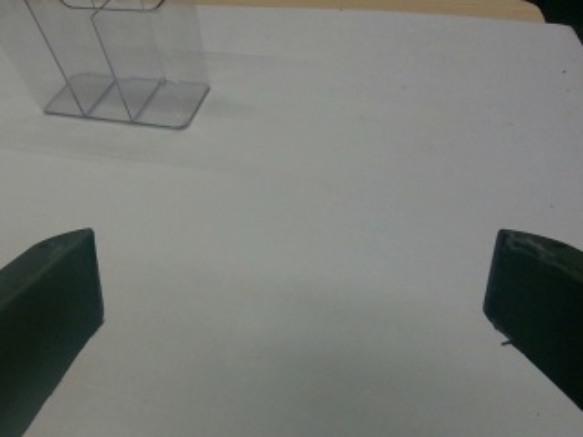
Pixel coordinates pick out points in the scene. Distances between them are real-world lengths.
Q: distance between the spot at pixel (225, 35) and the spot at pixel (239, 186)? Taking depth into account, the spot at pixel (225, 35) and the spot at pixel (239, 186) are 206 mm apart.
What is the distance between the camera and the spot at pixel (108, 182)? From where the picture was taken, the spot at pixel (108, 182) is about 255 mm away.
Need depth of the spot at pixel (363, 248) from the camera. Relative to the camera, the spot at pixel (363, 248) sits at a depth of 219 mm.
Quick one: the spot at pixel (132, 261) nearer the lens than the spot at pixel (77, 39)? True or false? true
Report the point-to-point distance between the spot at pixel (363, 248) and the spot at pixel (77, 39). Measured point to point, the spot at pixel (363, 248) and the spot at pixel (77, 39) are 239 mm apart.
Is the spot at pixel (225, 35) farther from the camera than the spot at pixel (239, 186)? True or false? true
